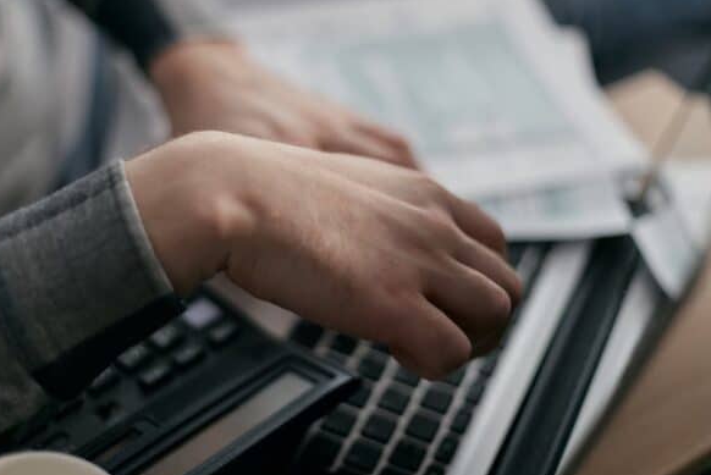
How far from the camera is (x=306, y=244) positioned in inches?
17.1

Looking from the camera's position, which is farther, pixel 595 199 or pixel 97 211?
pixel 595 199

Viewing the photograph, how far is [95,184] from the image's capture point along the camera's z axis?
1.37 feet

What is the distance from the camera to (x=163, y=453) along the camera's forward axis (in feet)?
1.48

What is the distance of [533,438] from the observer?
0.50 metres

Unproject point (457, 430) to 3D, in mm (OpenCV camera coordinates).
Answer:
(50, 94, 497)

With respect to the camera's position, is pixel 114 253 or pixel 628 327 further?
pixel 628 327

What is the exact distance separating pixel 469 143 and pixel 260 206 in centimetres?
32

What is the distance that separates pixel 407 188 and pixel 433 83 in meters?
0.30

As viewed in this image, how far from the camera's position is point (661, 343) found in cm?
56

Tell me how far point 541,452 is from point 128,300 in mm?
212

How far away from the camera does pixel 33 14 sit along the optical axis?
2.95 ft

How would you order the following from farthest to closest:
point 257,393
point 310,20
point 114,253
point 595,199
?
1. point 310,20
2. point 595,199
3. point 257,393
4. point 114,253

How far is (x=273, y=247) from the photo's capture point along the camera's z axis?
0.43 m

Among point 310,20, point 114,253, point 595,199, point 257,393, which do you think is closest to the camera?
point 114,253

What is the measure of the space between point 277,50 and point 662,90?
0.31 meters

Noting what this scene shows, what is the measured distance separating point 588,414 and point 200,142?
0.76 feet

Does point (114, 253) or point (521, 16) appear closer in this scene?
point (114, 253)

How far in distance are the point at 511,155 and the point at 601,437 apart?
10.2 inches

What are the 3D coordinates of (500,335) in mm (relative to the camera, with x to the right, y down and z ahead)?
(68, 46, 475)

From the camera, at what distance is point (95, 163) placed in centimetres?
87

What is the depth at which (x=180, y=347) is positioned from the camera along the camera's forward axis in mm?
516

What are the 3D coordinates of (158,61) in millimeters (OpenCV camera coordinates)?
(-138, -123, 701)
